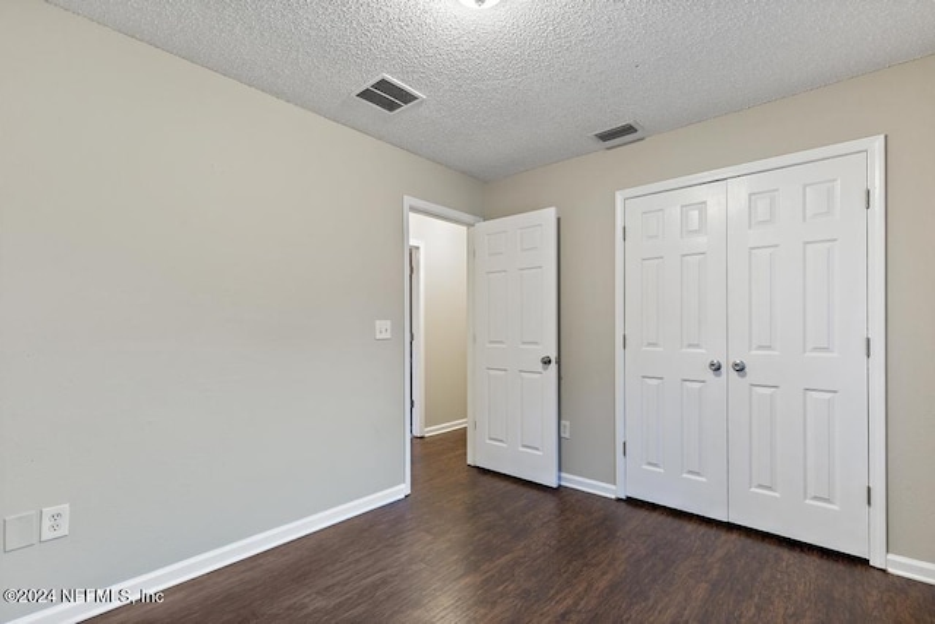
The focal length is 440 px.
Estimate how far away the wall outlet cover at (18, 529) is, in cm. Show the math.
Edge pixels: (21, 513), (21, 549)
Actual size ~ 13.4 cm
Size in the image = 549 - 513 = 36 px
Depth = focal length * actual size / size in the image = 440 * 13.4 / 36 = 163.8 cm
